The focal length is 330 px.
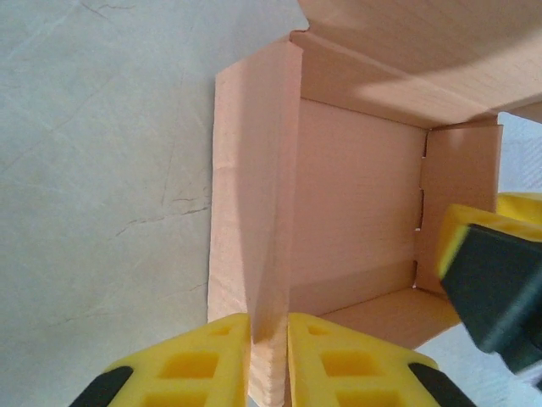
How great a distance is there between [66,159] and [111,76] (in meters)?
0.028

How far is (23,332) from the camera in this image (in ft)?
0.289

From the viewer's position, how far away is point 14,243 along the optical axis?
0.282 feet

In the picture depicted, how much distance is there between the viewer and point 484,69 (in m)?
0.111

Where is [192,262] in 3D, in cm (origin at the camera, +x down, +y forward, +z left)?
(2.0, 11.8, 2.6)

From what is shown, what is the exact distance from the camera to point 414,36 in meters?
0.089

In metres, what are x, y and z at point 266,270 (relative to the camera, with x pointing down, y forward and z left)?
(0.017, 0.087, 0.000)

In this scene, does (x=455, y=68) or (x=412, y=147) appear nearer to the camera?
(x=455, y=68)

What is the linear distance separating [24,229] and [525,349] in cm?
18.2

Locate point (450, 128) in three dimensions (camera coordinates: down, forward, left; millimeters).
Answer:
(-43, 187, -104)

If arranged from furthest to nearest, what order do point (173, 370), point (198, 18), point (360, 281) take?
1. point (360, 281)
2. point (198, 18)
3. point (173, 370)

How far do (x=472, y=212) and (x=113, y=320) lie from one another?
0.542ft

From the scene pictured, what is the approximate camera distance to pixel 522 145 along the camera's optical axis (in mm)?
346

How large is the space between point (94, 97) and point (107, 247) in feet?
0.144

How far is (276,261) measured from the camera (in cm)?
8.4

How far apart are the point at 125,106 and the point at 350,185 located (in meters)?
0.105

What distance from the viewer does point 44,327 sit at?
0.091 meters

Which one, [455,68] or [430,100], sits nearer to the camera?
[455,68]

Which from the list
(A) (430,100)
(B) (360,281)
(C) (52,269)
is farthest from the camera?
(B) (360,281)

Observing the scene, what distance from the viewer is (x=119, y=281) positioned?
10.3cm

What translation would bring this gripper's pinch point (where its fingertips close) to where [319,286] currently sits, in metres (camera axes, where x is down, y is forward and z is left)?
(0.003, 0.062, -0.024)

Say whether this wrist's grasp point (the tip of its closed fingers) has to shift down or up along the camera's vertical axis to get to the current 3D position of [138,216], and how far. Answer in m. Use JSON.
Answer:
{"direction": "up", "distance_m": 0.031}

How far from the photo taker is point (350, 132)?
15.6cm

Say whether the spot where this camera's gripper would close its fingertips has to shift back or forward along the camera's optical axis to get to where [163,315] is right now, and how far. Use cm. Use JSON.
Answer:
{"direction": "forward", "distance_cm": 2.0}

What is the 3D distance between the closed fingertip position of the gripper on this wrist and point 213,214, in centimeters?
4.3

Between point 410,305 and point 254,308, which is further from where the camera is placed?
point 410,305

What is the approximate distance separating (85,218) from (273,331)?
6.2cm
